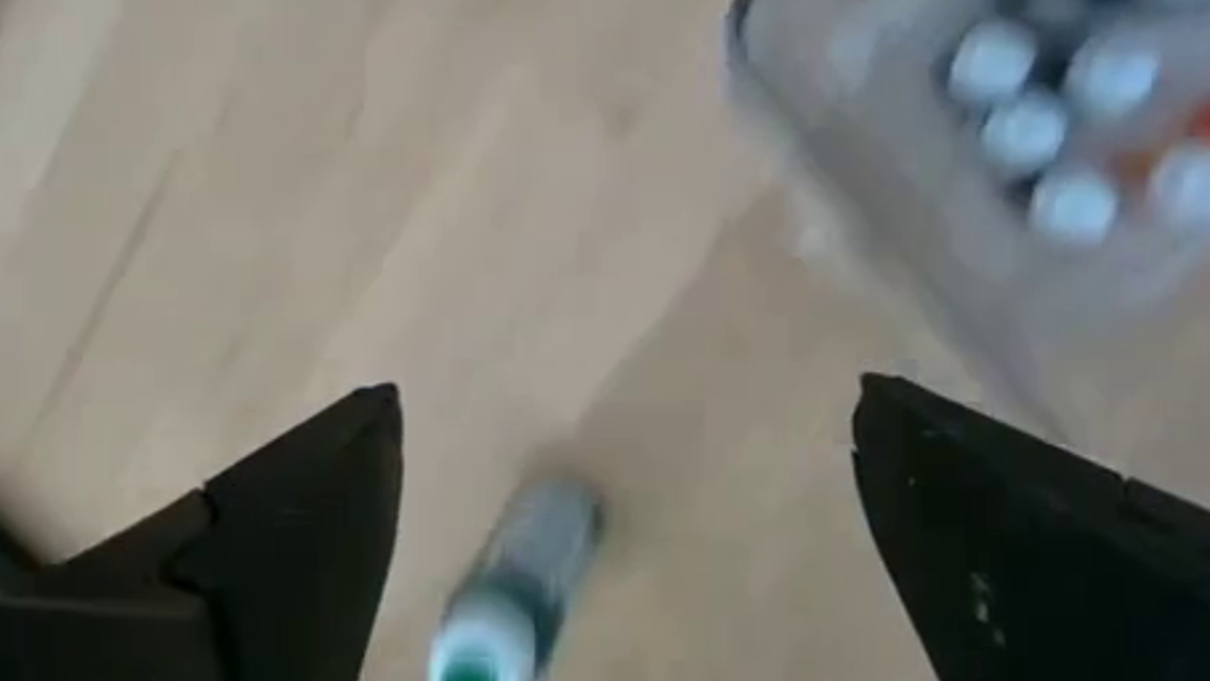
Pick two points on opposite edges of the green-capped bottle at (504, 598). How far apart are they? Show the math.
Real size ≈ 3.3 cm
Edges: (462, 580), (563, 623)
Size in pixels = sqrt((563 - 462)^2 + (623 - 580)^2) = 110 px
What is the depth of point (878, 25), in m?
0.26
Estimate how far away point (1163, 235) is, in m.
0.25
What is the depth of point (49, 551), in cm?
39.5
